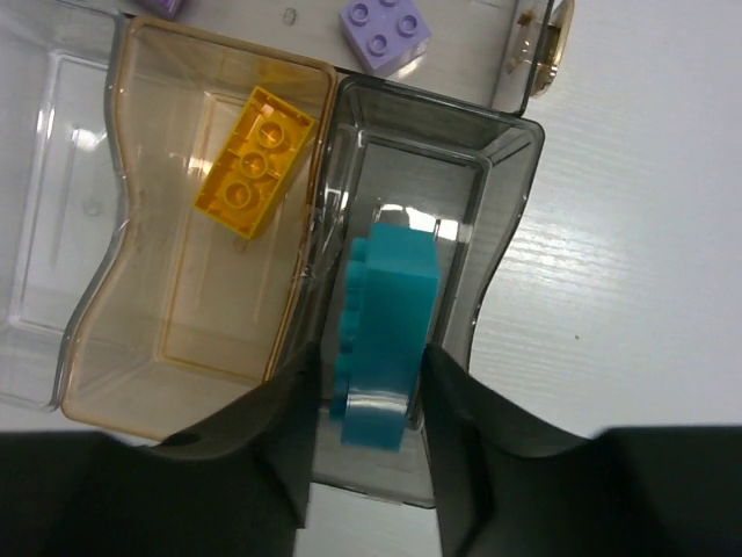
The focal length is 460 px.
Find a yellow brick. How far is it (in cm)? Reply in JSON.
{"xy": [255, 160], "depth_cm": 21.5}
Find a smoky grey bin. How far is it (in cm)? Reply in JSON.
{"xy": [486, 151], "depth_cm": 22.0}
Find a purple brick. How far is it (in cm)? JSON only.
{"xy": [384, 28], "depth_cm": 20.6}
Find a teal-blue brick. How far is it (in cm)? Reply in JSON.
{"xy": [388, 325], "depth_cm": 13.3}
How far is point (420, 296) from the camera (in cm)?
12.8
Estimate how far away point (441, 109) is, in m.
0.176
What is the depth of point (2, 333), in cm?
24.1
